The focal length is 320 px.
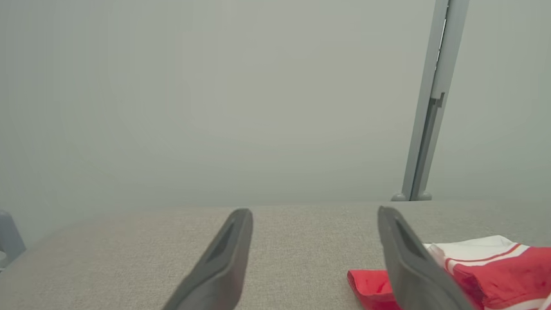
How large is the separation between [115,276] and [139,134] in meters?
0.42

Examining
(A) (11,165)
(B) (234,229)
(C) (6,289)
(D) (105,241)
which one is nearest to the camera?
(B) (234,229)

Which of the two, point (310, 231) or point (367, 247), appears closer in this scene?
point (367, 247)

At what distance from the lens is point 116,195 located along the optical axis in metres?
0.77

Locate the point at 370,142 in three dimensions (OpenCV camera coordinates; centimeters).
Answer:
(22.8, -3.1, 75.1)

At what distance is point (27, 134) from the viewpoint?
715 mm

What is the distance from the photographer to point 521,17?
651mm

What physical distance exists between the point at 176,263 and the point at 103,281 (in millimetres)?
75

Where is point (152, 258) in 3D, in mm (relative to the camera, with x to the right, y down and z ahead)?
(-143, 122, 377)

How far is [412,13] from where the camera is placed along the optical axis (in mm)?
657

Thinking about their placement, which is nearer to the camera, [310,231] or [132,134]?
[310,231]

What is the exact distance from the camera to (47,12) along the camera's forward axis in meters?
0.64

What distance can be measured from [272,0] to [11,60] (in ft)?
1.64

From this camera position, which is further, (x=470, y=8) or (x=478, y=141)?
(x=478, y=141)

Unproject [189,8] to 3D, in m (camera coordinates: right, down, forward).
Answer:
(-0.156, -0.270, 0.647)

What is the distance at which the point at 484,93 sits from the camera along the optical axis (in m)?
0.71

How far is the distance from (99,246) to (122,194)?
0.37 meters

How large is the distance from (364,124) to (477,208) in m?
0.33

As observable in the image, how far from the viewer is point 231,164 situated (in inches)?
29.81

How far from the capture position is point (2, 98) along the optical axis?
68.8cm

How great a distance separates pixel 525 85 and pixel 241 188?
732mm

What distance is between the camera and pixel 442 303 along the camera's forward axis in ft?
0.20

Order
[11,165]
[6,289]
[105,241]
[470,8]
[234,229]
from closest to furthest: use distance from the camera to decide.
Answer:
[234,229], [6,289], [105,241], [470,8], [11,165]
